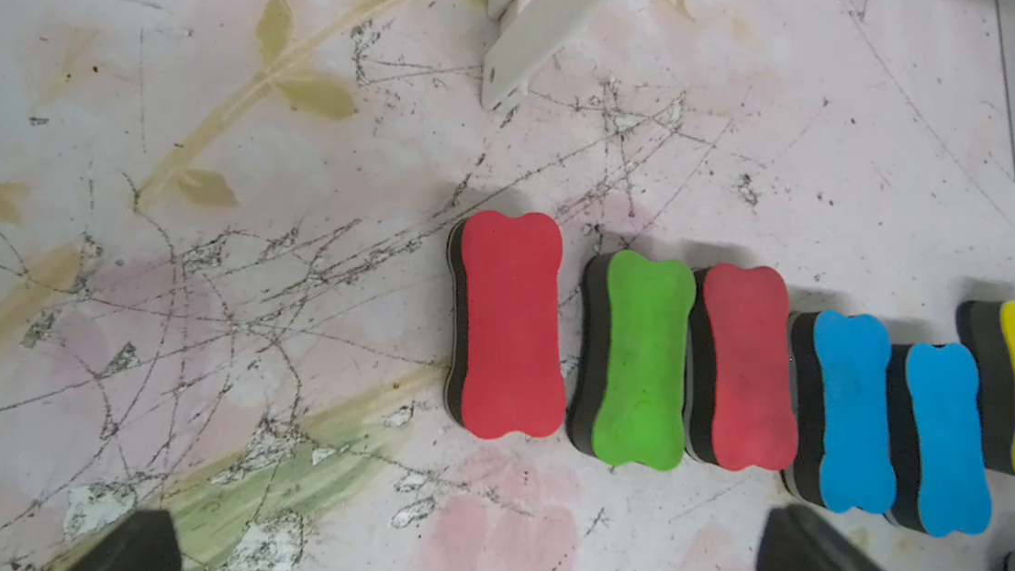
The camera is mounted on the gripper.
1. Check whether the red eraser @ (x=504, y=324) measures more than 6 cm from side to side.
no
